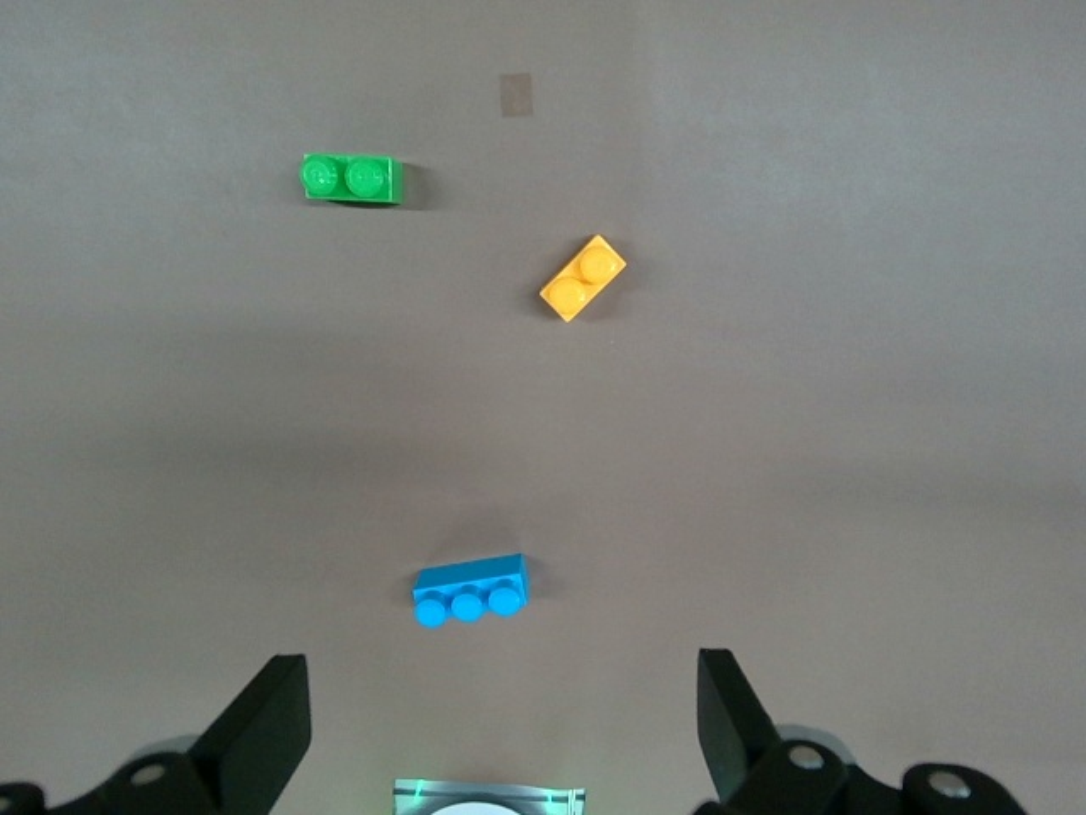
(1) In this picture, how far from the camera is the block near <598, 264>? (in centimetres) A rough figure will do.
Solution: Roughly 49 centimetres from the viewpoint.
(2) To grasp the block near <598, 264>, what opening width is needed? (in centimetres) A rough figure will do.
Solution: 3 centimetres wide.
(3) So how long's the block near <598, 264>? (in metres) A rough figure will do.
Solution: around 0.06 metres
